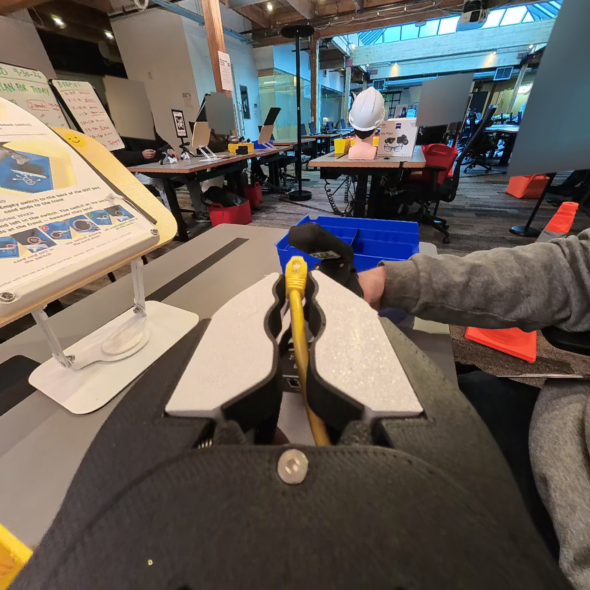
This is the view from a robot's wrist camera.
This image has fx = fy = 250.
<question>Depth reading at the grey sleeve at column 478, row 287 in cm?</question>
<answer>35.3 cm</answer>
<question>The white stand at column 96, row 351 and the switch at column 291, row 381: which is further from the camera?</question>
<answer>The white stand</answer>
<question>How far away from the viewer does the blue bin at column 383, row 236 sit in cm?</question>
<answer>62.9 cm</answer>
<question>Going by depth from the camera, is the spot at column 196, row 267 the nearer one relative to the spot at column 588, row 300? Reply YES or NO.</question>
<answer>NO</answer>
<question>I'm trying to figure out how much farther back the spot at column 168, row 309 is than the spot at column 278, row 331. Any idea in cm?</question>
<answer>40.5 cm</answer>
